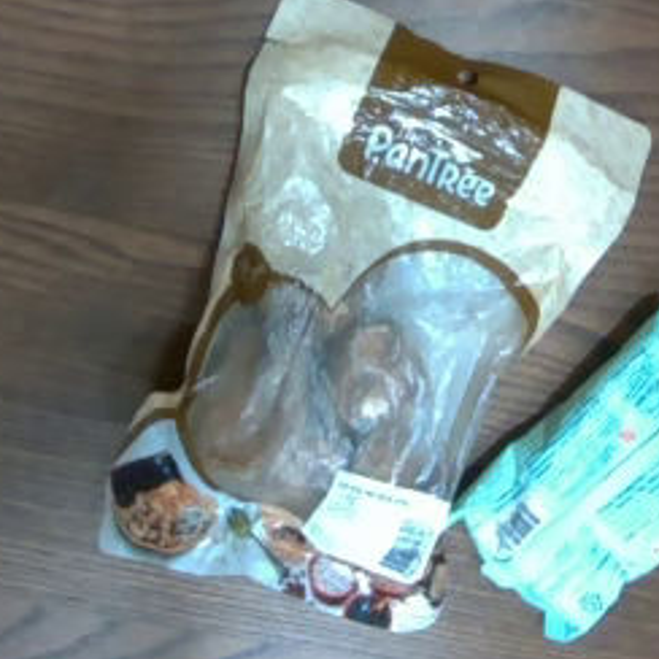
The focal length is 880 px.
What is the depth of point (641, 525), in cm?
34.8
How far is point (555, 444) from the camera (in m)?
0.343
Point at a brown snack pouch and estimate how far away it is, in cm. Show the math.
Location: (436, 174)
Edge pixels: (264, 582), (472, 63)
Apparent span = √((472 - 264)² + (582 - 63)²) = 559 px
Real span ≈ 21.5 cm
Distance = focal length · real span / apparent span = 880 · 21.5 / 559 = 33.8 cm
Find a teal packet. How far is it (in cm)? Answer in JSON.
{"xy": [633, 460], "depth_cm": 34.1}
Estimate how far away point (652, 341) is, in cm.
33.2
